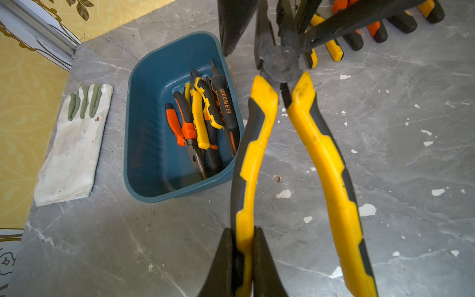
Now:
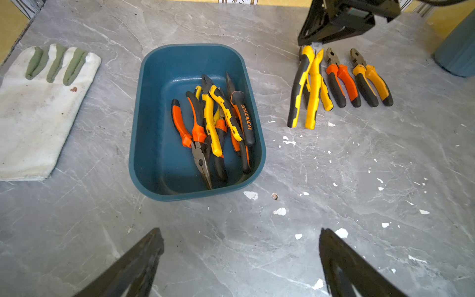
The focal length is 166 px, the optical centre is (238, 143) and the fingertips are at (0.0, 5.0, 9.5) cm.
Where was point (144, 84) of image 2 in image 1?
[133, 98]
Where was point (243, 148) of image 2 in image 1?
[228, 135]
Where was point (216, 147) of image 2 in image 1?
[200, 140]
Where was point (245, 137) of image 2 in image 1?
[225, 123]
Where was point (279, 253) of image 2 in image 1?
[285, 239]
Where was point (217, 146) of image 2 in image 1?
[202, 139]
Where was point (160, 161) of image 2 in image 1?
[163, 164]
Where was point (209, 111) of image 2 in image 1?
[197, 105]
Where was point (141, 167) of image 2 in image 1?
[139, 174]
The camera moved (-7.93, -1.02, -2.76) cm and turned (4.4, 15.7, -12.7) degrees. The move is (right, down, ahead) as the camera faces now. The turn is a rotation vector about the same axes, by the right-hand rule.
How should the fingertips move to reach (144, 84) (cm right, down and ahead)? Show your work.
Same point in image 1: (133, 98)
Lens distortion: small
Corrected for the turn = (133, 98) rotated by (-4.4, -15.7, 12.7) degrees = (74, 70)
Disparity in x = 74 - 144 = -70 px
Pixels from centre = 74 - 238 = -164 px
Depth = (focal length * move right - pixels from centre * move ahead) / disparity = (166 * (-7.93) - (-164) * (-2.76)) / (-70) = (-1316.38 - 452.64) / (-70) = -1769.02 / (-70) = 25.3 cm
Right of the camera ~ -14.4 cm
Down from the camera ~ -8.5 cm
Offset = (right, down, depth) - fingertips = (-14.4, -8.5, 25.3) - (0.0, 5.0, 9.5) = (-14.4, -13.5, 15.8) cm
Would the fingertips close on that exact spot? no
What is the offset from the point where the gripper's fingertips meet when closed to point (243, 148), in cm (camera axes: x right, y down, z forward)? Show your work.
Same point in image 1: (228, 135)
Lens distortion: small
Corrected for the turn = (228, 135) rotated by (-4.4, -15.7, 12.7) degrees = (182, 140)
Disparity in x = 182 - 243 = -61 px
Pixels from centre = 182 - 238 = -56 px
Depth = (focal length * move right - pixels from centre * move ahead) / disparity = (166 * (-7.93) - (-56) * (-2.76)) / (-61) = (-1316.38 - 154.56) / (-61) = -1470.94 / (-61) = 24.1 cm
Right of the camera = (x - centre x) * depth / focal length = (243 - 238) * 24.1 / 166 = 0.7 cm
Down from the camera = (y - centre y) * depth / focal length = (148 - 143) * 24.1 / 166 = 0.7 cm
Offset = (right, down, depth) - fingertips = (0.7, 0.7, 24.1) - (0.0, 5.0, 9.5) = (0.7, -4.3, 14.6) cm
Would the fingertips close on that exact spot? no
